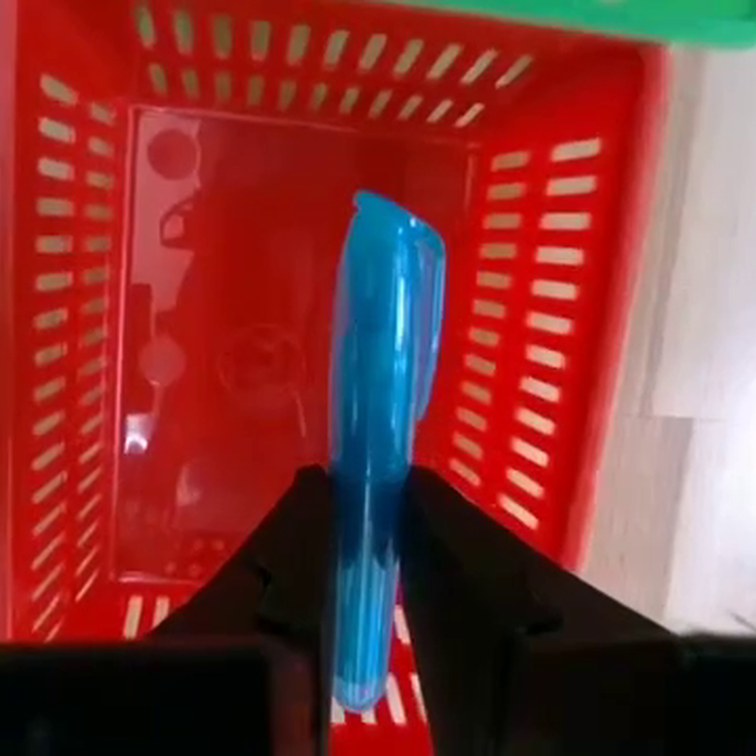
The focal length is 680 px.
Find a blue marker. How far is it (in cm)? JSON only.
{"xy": [389, 286], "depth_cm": 8.7}
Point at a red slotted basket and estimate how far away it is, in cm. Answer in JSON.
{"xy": [202, 118], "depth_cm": 16.1}
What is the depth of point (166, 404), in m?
0.176
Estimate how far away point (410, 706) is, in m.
0.163
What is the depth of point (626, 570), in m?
0.208
